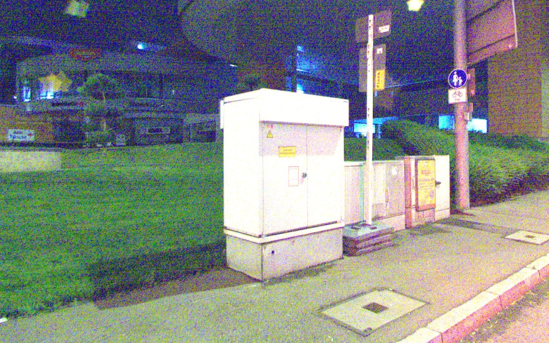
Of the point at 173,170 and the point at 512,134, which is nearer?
the point at 173,170

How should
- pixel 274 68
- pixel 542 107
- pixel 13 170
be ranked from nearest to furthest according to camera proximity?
pixel 13 170
pixel 542 107
pixel 274 68

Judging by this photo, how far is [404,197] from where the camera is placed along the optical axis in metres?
6.25

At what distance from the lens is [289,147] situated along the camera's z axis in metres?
4.14

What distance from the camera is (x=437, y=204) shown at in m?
6.86

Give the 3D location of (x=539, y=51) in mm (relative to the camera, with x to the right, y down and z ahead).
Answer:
(16612, -7220, 22316)

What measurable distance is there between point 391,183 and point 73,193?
15.9 ft

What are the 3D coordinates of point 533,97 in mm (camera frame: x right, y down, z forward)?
(16355, -4489, 22773)

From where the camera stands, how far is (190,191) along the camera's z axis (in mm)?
7180

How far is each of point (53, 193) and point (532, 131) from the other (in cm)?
2605

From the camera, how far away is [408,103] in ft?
149

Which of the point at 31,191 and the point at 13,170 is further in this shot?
the point at 13,170

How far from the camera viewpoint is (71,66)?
48995 mm

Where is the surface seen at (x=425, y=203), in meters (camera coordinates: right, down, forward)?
(2.66, 0.55, 6.60)

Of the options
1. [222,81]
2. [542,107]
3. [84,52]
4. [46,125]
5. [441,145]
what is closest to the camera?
[441,145]

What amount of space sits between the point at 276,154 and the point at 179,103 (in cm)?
4914

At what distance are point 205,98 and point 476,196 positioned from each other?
4720 centimetres

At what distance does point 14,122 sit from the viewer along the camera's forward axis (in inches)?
2200

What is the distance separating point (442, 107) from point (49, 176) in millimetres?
42898

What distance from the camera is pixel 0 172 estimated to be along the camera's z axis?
6.78m

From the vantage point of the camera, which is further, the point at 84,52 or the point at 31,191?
the point at 84,52

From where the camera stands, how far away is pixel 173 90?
6126 cm

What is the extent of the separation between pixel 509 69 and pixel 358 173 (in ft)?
79.2
